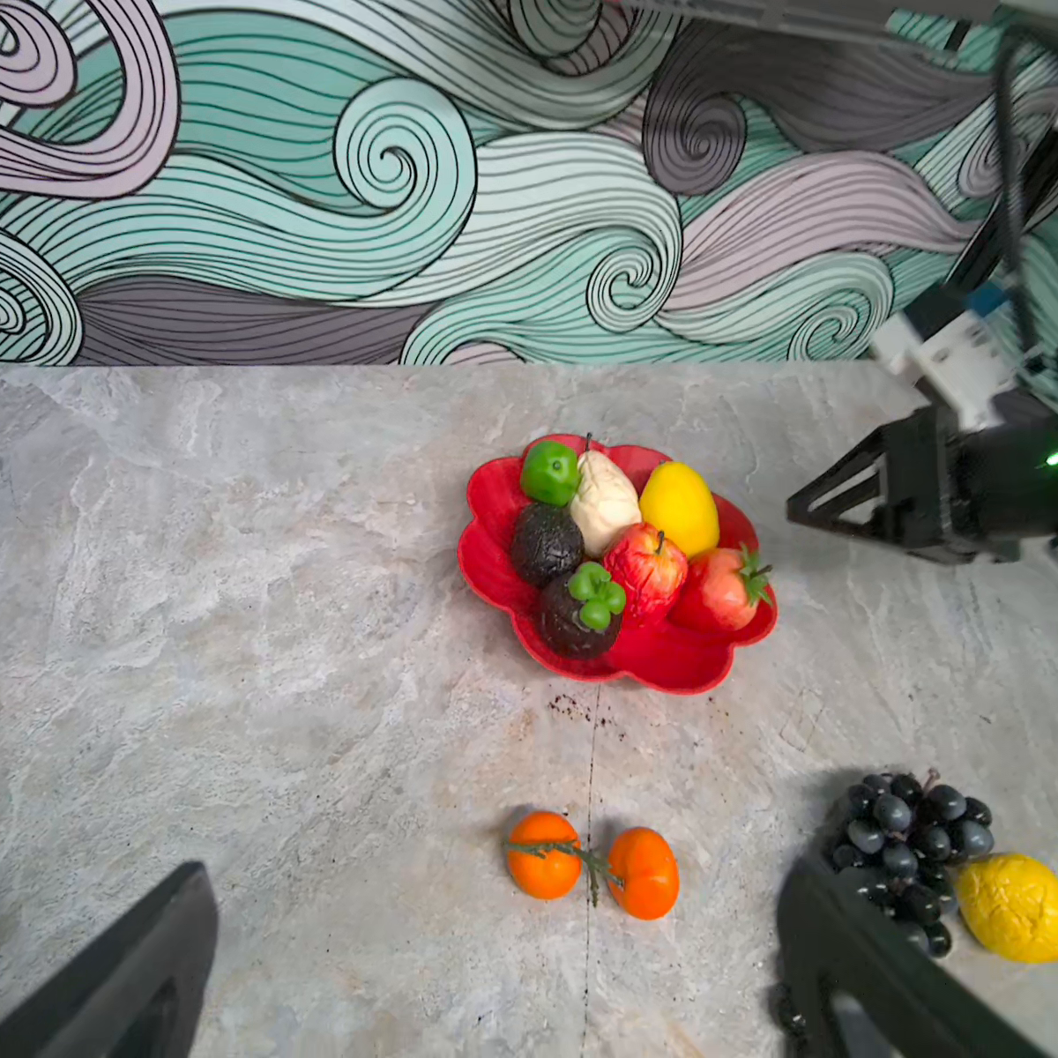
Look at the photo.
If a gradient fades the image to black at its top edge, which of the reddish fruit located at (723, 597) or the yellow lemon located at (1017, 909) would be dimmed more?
the reddish fruit
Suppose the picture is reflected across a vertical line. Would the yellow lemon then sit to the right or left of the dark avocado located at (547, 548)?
left
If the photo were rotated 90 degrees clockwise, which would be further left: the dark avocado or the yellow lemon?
the yellow lemon
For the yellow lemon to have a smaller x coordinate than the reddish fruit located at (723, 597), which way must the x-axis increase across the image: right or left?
left
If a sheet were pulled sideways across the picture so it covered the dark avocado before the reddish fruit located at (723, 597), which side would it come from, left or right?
left
